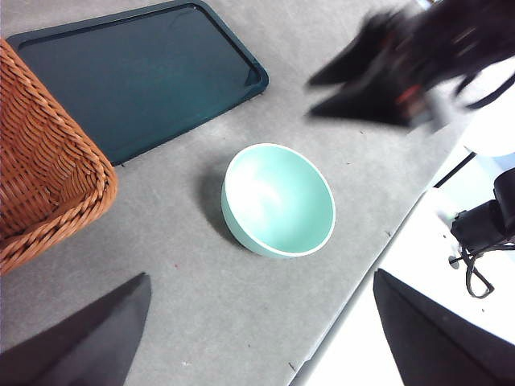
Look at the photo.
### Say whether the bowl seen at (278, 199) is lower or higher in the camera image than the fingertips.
higher

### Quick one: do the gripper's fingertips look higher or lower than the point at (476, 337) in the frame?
higher

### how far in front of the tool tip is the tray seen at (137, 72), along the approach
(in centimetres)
32.4 centimetres

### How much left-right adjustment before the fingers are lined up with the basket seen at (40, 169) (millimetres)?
183 millimetres to the left

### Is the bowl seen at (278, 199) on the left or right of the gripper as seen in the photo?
right

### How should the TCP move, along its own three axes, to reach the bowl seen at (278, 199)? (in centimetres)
1.6 centimetres to the right, 8.5 centimetres down and 28.9 centimetres forward

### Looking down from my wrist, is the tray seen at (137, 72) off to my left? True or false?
true

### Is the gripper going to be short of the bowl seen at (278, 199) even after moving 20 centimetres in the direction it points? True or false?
true

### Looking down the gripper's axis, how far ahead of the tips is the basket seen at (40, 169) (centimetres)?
18.3 centimetres

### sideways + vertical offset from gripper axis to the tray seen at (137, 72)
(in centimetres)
14.2 centimetres to the left and 5.4 centimetres up

